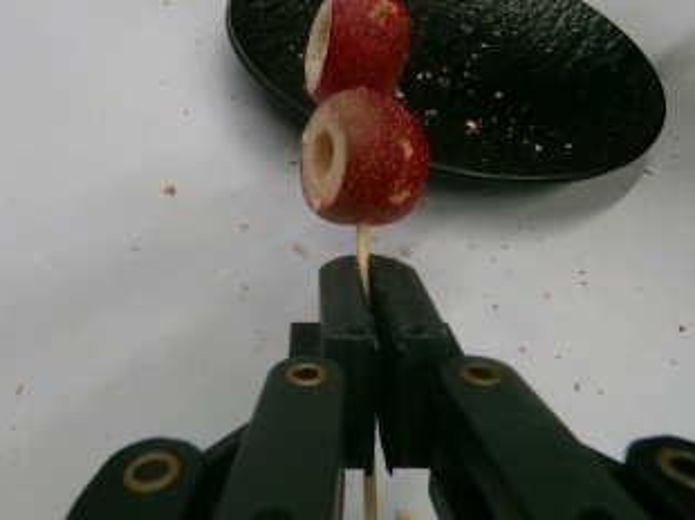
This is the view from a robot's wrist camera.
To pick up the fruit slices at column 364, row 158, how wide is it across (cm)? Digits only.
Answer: 2.5
